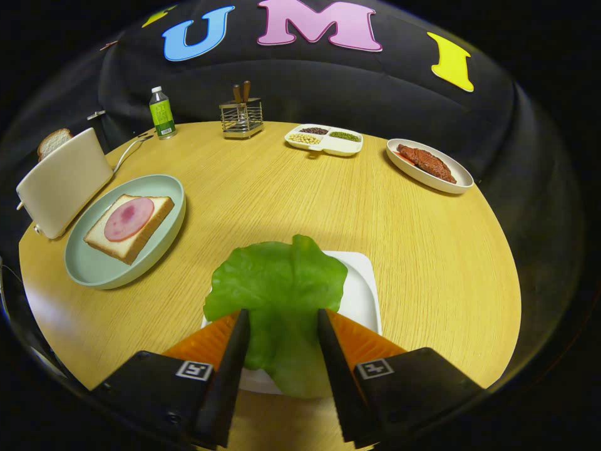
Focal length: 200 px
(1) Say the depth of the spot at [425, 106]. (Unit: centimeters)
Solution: approximately 42.4 cm
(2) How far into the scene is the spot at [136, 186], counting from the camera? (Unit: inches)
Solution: approximately 9.6 in
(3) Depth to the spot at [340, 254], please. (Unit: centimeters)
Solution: approximately 18.4 cm
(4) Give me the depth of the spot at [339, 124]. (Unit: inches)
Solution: approximately 21.8 in
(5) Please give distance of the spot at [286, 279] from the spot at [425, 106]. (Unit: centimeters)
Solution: approximately 66.1 cm
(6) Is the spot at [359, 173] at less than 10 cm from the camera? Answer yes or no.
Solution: no
